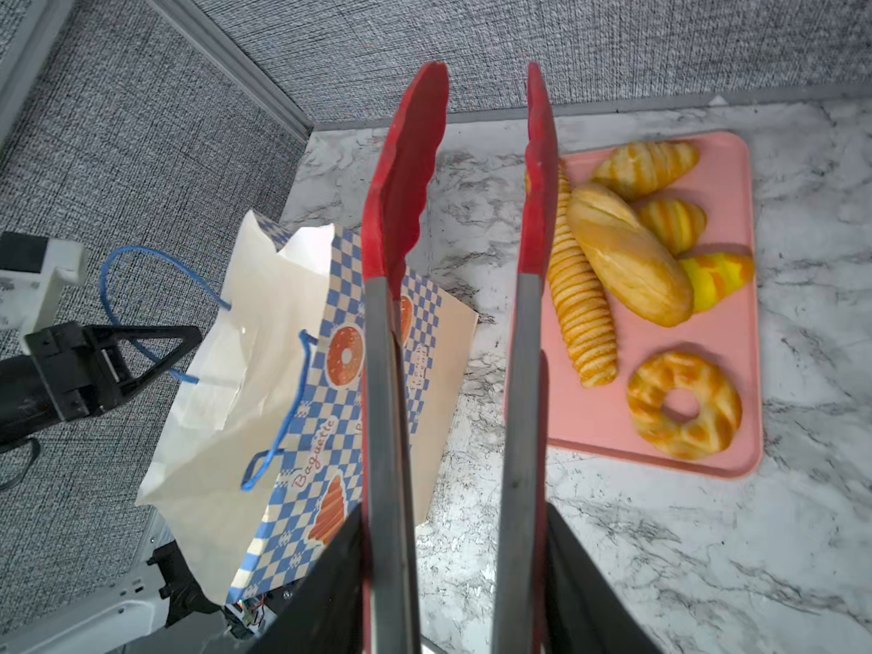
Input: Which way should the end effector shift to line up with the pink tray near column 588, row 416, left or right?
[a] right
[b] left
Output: a
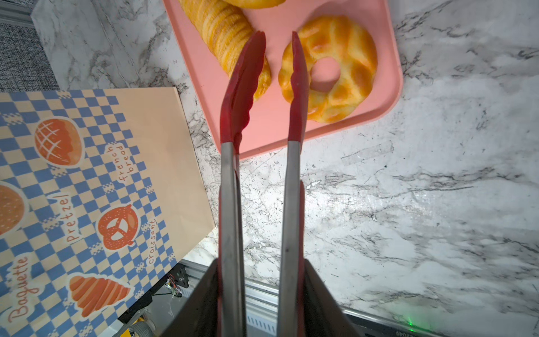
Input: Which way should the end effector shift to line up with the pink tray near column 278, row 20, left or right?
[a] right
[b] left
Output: a
